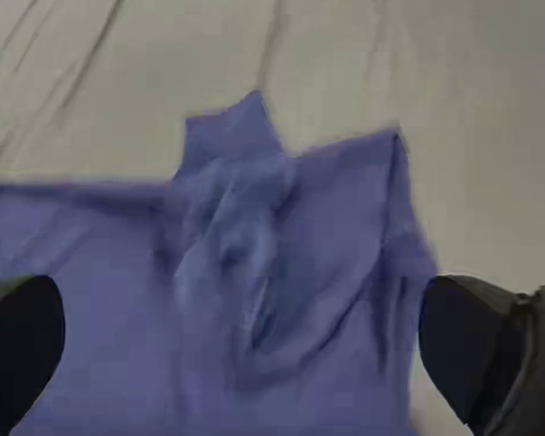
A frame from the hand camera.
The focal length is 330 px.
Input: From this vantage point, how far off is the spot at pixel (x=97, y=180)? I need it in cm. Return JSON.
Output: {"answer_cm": 31.2}
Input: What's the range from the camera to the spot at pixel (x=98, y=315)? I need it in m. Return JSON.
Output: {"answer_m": 0.267}
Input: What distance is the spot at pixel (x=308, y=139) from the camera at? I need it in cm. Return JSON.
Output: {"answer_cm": 28.0}
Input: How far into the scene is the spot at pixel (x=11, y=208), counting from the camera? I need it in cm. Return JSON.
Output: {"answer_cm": 32.6}
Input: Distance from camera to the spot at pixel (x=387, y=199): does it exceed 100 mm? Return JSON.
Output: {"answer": true}
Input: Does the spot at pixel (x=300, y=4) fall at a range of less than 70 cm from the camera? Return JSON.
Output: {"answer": true}
